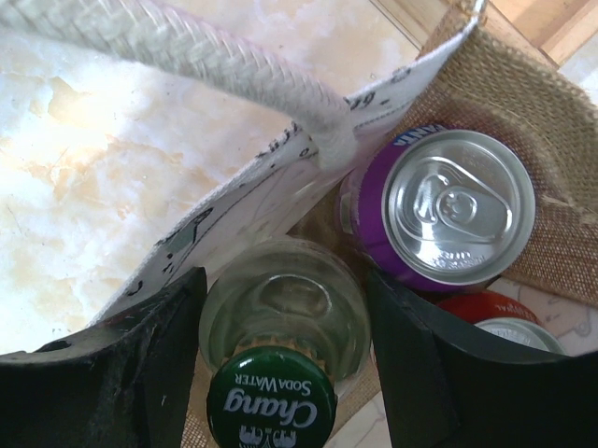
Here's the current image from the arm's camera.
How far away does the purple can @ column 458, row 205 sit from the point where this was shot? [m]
0.126 m.

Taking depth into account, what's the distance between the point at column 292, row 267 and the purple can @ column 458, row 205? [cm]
6.1 cm.

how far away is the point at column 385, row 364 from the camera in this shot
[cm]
12.0 cm.

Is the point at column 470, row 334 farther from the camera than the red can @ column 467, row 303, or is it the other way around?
The red can @ column 467, row 303.

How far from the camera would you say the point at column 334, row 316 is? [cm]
12.1 cm.

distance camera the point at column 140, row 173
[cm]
24.1 cm.

